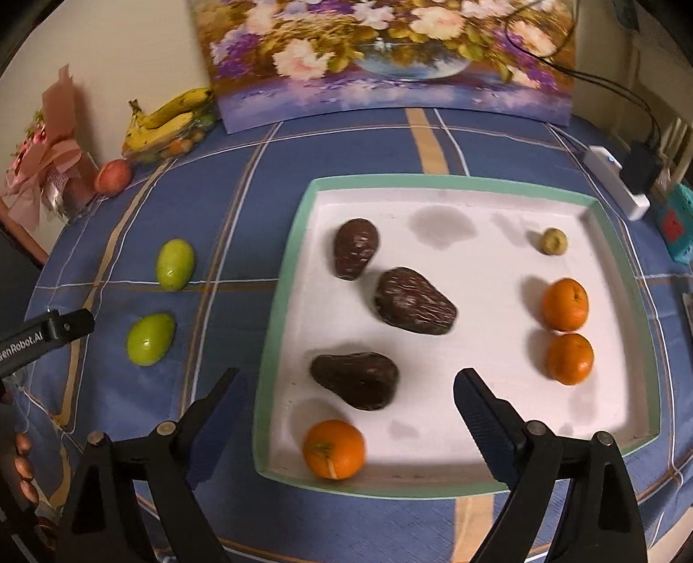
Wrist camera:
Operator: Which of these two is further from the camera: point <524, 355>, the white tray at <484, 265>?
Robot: The white tray at <484, 265>
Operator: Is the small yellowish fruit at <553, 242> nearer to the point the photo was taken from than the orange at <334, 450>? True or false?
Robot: False
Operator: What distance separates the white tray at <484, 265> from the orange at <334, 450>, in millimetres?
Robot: 169 millimetres
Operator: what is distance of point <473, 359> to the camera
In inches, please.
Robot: 6.4 inches
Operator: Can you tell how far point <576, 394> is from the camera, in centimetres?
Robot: 13.3 centimetres
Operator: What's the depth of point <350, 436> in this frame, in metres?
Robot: 0.130 metres
